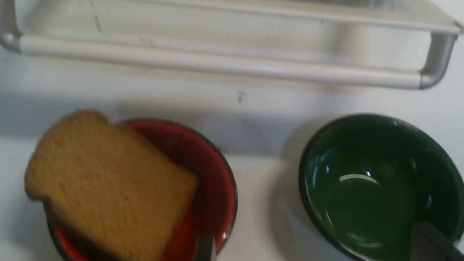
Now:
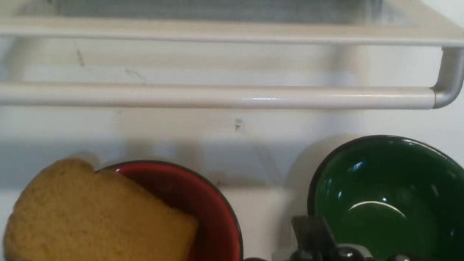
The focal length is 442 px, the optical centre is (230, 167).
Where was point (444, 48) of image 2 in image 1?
[433, 33]
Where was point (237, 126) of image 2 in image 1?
[240, 97]
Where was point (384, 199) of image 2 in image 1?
[368, 173]
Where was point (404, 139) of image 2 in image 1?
[391, 118]
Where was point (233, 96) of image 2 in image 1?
[239, 64]
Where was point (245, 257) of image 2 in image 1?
[238, 216]
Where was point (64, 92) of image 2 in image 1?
[86, 48]
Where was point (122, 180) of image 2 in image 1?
[132, 134]
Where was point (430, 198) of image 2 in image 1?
[411, 174]
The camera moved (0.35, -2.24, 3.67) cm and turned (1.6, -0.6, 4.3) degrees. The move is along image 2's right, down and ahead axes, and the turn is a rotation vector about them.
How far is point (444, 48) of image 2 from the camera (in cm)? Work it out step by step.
Match in image 1: (433, 33)
Lens distortion: small
Corrected for the turn = (433, 33) rotated by (-1.6, 0.6, -4.3) degrees = (427, 31)
Shift in x = 427 - 444 = -17 px
Pixels from centre = 427 - 230 = 197 px
Depth = (focal length * move right - pixels from centre * move ahead) / shift = (442 * 0.35 - 197 * 3.67) / (-17) = (154.7 - 722.99) / (-17) = -568.29 / (-17) = 33.4 cm
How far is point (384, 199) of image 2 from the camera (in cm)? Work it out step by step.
Match in image 1: (368, 173)
Lens distortion: small
Corrected for the turn = (368, 173) rotated by (-1.6, 0.6, -4.3) degrees = (374, 175)
Shift in y = 175 - 199 = -24 px
Pixels from centre = 175 - 167 = 8 px
Depth = (focal length * move down - pixels from centre * move ahead) / shift = (442 * (-2.24) - 8 * 3.67) / (-24) = (-990.08 - 29.36) / (-24) = -1019.44 / (-24) = 42.5 cm
